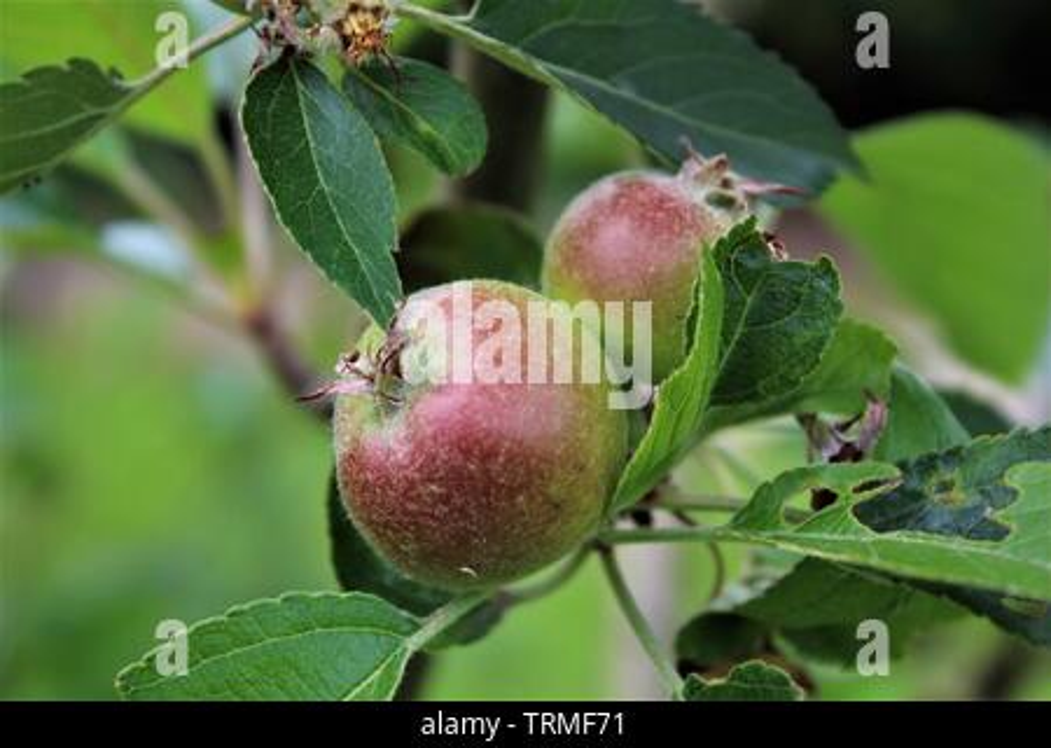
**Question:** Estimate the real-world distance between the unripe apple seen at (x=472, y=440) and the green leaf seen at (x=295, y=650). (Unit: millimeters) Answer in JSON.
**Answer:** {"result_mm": 39}

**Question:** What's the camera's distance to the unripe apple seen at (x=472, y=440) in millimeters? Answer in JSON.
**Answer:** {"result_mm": 305}

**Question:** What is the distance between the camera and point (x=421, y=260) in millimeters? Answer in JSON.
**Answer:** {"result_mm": 393}

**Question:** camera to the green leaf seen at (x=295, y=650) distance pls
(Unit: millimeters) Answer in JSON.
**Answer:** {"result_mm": 321}

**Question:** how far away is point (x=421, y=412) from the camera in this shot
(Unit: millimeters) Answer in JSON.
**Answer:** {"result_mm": 306}

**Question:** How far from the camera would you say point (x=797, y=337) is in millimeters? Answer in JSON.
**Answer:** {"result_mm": 329}

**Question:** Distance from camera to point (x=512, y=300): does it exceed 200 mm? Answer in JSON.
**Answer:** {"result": true}

